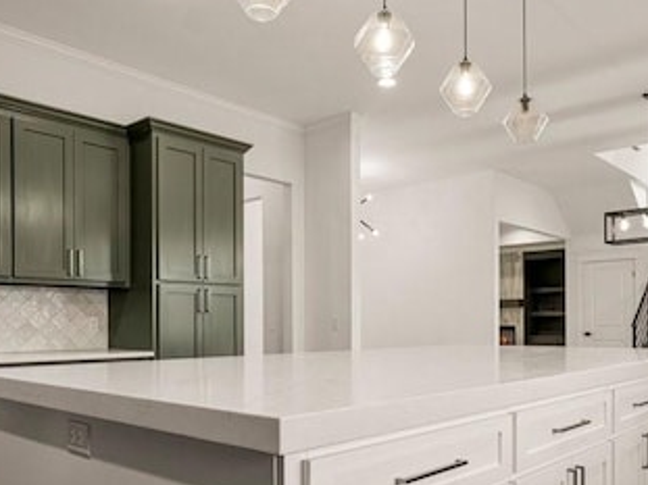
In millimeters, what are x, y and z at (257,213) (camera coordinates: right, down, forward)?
(-734, -296, 7227)

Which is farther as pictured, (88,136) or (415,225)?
(415,225)

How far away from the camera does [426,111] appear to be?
5.65 m

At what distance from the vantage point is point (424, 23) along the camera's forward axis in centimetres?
403

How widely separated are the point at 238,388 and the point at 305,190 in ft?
15.4

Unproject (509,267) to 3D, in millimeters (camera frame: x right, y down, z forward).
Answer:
(3307, 467, 10842)

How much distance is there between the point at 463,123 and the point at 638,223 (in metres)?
1.84

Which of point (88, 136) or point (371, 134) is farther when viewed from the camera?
point (371, 134)

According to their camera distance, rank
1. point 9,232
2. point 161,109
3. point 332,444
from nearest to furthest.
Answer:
point 332,444 < point 9,232 < point 161,109

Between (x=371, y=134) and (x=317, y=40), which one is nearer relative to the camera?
(x=317, y=40)

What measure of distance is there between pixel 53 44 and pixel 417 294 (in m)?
5.11

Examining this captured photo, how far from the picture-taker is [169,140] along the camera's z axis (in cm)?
437

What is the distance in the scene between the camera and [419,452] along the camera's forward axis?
1.18 meters

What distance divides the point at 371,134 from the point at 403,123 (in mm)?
440

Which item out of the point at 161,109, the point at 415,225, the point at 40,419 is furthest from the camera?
the point at 415,225

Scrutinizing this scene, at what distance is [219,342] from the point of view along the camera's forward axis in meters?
4.50

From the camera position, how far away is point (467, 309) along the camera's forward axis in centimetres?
743

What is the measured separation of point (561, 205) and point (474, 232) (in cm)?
206

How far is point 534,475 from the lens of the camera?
1.51 meters

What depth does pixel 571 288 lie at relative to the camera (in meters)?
9.11

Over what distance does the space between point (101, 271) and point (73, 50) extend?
4.80 feet

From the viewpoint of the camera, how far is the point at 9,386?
61.3 inches

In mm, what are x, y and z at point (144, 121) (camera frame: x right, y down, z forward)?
(-1151, -759, 4293)
